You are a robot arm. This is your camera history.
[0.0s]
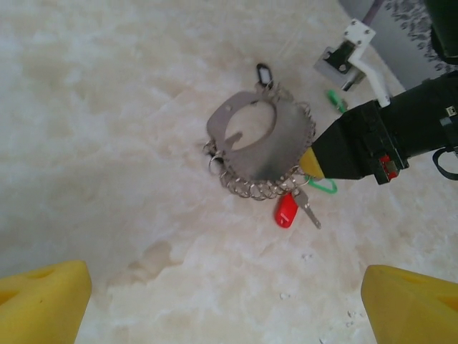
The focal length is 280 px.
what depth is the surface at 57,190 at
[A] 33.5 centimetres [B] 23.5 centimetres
[B]
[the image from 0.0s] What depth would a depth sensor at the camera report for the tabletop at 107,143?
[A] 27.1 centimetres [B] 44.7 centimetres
[A]
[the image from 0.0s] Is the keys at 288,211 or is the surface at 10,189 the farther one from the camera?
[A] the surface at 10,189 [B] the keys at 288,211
[B]
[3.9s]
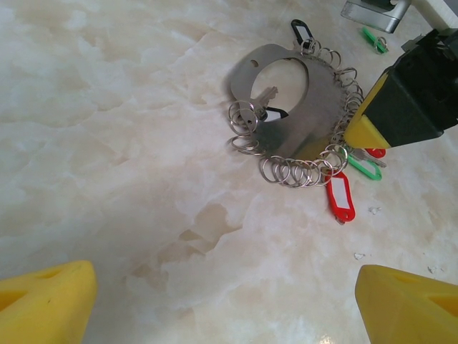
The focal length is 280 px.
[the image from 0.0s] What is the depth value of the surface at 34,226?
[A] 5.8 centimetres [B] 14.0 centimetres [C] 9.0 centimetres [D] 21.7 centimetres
[D]
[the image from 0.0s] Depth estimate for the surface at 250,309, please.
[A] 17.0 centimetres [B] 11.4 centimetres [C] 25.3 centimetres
[C]
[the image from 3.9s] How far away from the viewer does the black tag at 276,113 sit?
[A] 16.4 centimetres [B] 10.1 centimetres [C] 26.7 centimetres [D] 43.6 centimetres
[C]
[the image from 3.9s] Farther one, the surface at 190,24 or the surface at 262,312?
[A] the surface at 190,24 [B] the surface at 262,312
[A]
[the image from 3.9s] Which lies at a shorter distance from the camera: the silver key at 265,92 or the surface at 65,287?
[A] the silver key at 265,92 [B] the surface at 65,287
[B]
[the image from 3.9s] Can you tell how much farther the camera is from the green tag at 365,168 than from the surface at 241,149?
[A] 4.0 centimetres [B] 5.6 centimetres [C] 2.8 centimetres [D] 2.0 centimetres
[A]
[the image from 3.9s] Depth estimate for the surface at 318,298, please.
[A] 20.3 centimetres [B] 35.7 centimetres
[A]
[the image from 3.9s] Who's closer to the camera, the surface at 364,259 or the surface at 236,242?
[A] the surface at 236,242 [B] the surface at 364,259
[A]
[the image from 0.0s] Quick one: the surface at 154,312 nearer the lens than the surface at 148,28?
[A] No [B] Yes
[B]
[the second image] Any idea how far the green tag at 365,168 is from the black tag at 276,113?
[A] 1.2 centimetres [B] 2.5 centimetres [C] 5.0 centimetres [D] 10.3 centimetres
[D]
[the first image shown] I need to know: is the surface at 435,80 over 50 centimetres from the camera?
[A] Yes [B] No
[B]
